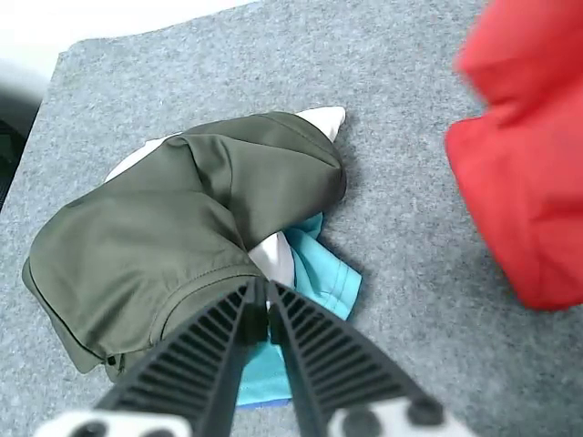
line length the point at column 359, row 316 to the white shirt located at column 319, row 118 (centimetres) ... 16.7
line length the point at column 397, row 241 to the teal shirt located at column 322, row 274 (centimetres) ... 6.7
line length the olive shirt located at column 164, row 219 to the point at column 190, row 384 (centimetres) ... 18.3
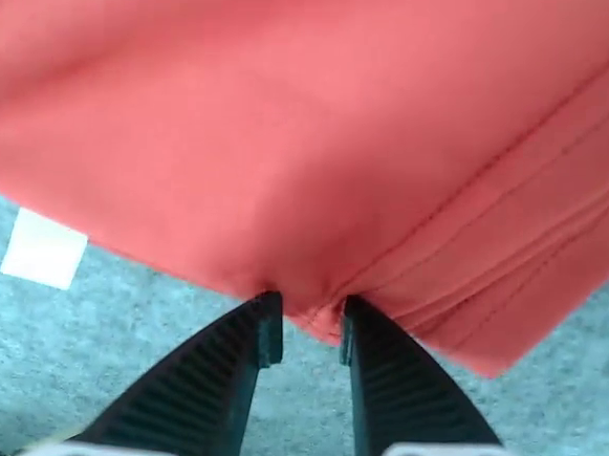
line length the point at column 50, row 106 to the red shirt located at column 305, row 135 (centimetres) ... 5.5
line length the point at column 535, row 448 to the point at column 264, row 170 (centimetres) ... 12.9
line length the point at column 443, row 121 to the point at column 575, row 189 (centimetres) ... 3.1
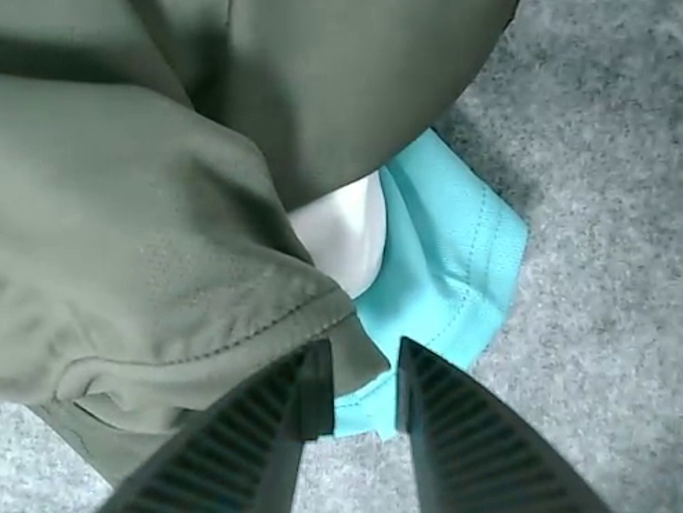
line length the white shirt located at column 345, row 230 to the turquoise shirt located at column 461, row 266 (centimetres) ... 4.7
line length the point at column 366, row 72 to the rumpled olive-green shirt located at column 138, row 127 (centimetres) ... 5.6
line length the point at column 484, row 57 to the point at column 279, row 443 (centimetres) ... 11.6
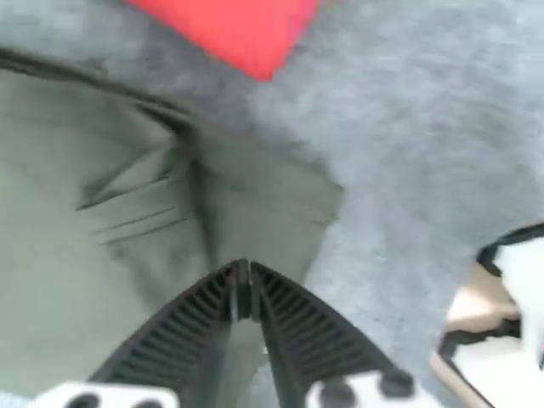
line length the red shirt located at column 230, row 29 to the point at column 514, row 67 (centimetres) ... 12.3
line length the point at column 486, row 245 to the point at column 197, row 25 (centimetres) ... 16.3
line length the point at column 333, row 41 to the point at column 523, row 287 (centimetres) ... 13.7
